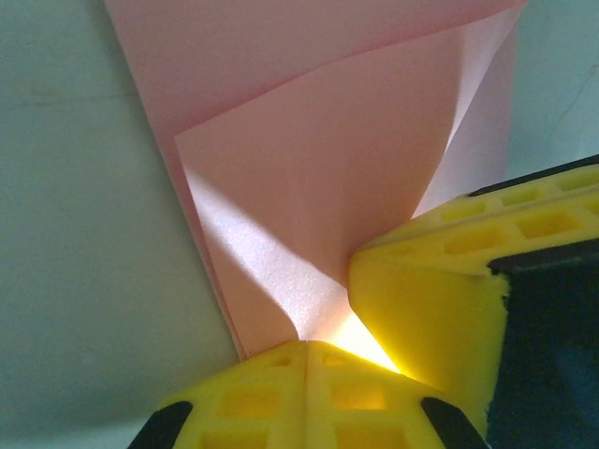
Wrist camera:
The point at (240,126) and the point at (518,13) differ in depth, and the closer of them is the point at (240,126).
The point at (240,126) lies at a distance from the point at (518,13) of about 3 inches.
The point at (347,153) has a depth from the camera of 3 inches.
